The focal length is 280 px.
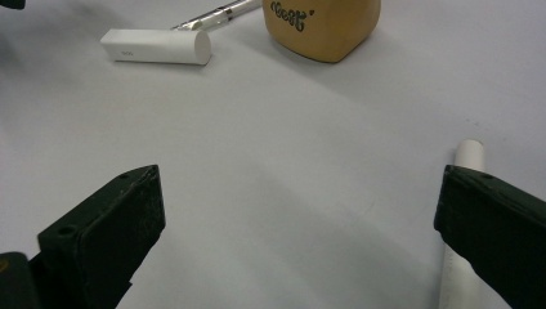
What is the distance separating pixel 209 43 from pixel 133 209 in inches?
6.97

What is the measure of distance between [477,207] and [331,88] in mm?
131

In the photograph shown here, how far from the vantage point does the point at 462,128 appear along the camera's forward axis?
15.8 cm

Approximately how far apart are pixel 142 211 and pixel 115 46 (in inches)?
7.86

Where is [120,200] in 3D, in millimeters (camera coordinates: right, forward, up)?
(-38, 69, -11)

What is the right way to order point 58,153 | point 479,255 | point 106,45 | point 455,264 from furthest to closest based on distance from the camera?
point 106,45
point 58,153
point 455,264
point 479,255

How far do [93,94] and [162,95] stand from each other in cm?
6.1

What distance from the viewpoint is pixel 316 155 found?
0.525 feet

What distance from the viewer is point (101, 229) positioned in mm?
61

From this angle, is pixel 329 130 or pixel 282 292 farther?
pixel 329 130

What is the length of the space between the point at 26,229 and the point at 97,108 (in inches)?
3.62

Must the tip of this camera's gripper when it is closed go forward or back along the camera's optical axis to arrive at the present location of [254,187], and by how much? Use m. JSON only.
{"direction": "forward", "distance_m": 0.041}

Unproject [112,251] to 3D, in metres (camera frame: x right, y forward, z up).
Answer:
(-0.037, 0.065, -0.023)

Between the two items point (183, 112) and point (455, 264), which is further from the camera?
point (183, 112)

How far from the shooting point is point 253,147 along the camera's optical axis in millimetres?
169

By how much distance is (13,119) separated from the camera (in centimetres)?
21.3

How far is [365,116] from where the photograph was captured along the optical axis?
6.74 inches

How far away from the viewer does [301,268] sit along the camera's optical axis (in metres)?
0.127

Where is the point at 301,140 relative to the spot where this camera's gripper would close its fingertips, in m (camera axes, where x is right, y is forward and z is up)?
(0.009, 0.055, 0.014)

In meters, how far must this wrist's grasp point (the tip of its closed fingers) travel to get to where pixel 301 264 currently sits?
0.047

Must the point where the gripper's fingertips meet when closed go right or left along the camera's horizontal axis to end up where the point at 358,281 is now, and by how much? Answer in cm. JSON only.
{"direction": "right", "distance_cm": 2.9}

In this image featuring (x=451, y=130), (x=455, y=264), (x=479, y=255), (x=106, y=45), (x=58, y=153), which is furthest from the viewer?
(x=106, y=45)

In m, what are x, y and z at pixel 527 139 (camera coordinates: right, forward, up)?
(0.136, 0.149, 0.008)

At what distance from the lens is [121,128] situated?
7.57 inches

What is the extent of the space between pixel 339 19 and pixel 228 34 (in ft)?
0.345

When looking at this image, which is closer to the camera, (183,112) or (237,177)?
(237,177)

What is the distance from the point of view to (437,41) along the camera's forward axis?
0.658ft
